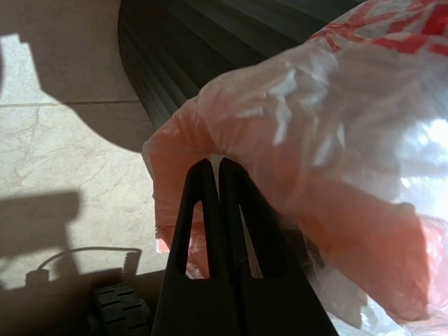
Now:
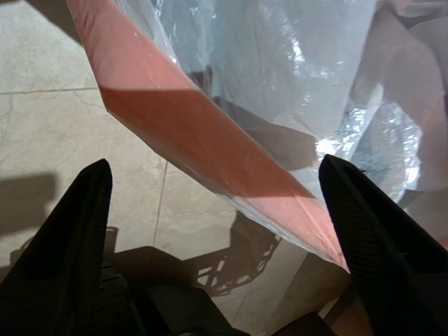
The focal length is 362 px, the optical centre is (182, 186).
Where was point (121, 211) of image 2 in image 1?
[146, 232]
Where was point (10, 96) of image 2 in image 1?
[36, 108]
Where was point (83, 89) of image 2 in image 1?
[116, 102]
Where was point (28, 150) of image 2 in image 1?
[53, 167]
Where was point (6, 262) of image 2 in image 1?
[22, 283]
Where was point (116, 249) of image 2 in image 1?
[138, 272]
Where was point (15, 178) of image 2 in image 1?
[36, 196]
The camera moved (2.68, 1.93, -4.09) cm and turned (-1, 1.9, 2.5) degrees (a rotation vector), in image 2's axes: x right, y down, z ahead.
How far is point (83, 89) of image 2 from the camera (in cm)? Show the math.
In image 1: (116, 102)
Lens distortion: small
With the camera's turn undone = (116, 102) rotated by (1, -1.9, -2.5) degrees = (99, 98)
Disparity in x = 99 - 83 = 16 px
Pixels from centre = 99 - 182 = -83 px
Depth = (focal length * move right - pixels from centre * move ahead) / disparity = (362 * 2.68 - (-83) * (-4.09)) / 16 = (970.16 - 339.47) / 16 = 630.69 / 16 = 39.4 cm
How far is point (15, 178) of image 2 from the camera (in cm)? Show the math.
In image 1: (36, 196)
Lens distortion: small
With the camera's turn undone = (36, 196) rotated by (1, -1.9, -2.5) degrees = (22, 196)
Disparity in y = 196 - 178 = 18 px
Pixels from centre = 196 - 186 = 10 px
Depth = (focal length * move down - pixels from centre * move ahead) / disparity = (362 * 1.93 - 10 * (-4.09)) / 18 = (698.66 - (-40.9)) / 18 = 739.56 / 18 = 41.1 cm
